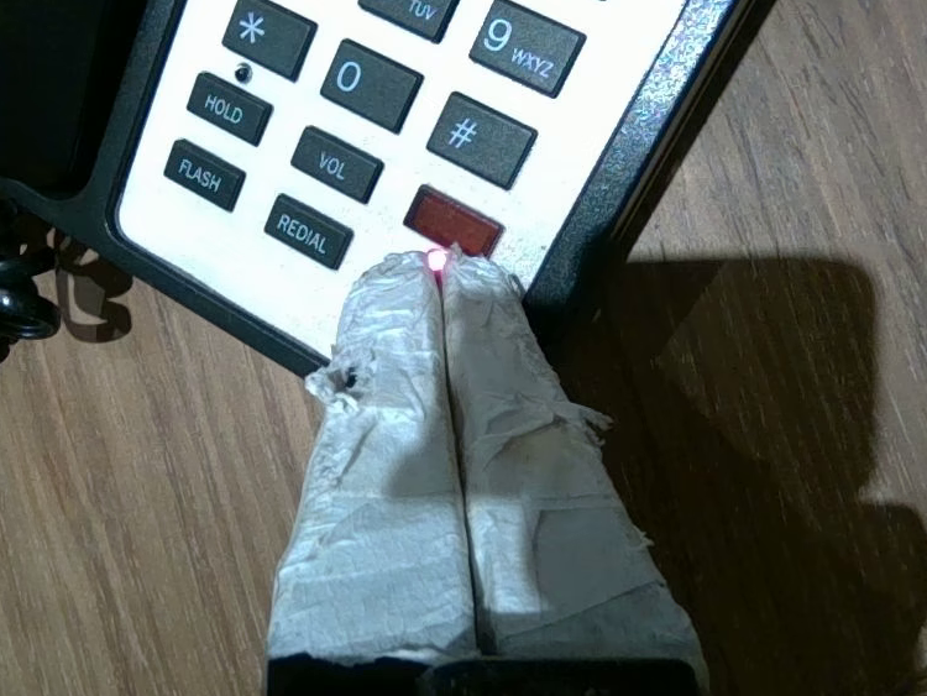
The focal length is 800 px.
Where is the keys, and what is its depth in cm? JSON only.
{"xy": [376, 66], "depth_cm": 12.7}
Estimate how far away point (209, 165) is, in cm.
14.1
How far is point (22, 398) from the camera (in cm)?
19.9
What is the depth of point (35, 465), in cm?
19.9
